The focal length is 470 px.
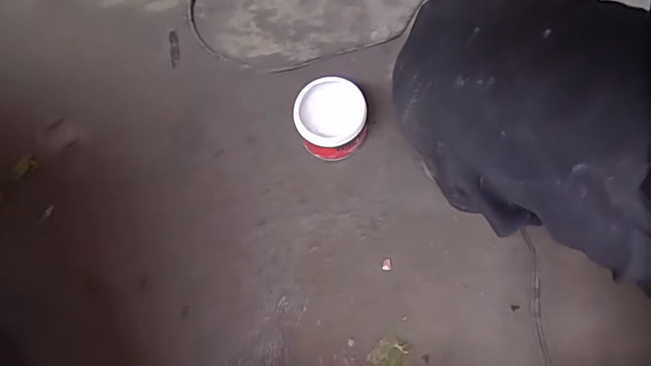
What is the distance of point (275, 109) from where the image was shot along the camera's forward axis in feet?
2.58

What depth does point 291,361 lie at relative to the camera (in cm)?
66.2

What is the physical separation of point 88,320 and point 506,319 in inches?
23.32

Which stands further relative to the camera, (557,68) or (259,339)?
(259,339)

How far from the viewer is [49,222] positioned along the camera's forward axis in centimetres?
74.6

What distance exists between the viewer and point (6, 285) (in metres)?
0.67

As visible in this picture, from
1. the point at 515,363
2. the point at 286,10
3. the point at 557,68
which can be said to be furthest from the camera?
the point at 286,10

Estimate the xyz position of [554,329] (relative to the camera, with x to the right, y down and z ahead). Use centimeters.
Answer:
(32.5, 20.7, 66.1)

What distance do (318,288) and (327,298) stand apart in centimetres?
1.9

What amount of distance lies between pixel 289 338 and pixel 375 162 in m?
0.29

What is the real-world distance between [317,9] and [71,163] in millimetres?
491

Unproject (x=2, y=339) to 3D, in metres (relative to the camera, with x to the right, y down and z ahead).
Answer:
(-0.427, 0.206, 0.628)

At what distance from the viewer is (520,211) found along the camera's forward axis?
35.9cm

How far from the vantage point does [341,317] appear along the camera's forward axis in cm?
67.6

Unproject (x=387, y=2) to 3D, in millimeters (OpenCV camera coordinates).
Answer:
(105, -308, 791)

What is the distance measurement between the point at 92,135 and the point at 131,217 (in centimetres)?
16.0

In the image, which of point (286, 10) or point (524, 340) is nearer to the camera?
point (524, 340)

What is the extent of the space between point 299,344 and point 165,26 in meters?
0.61

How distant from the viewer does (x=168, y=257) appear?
0.74 metres

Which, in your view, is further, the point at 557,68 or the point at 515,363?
the point at 515,363

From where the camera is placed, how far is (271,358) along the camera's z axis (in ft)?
2.18

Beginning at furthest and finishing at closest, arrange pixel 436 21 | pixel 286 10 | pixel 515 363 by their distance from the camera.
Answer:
pixel 286 10 > pixel 515 363 > pixel 436 21

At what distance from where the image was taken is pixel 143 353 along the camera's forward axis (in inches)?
26.04
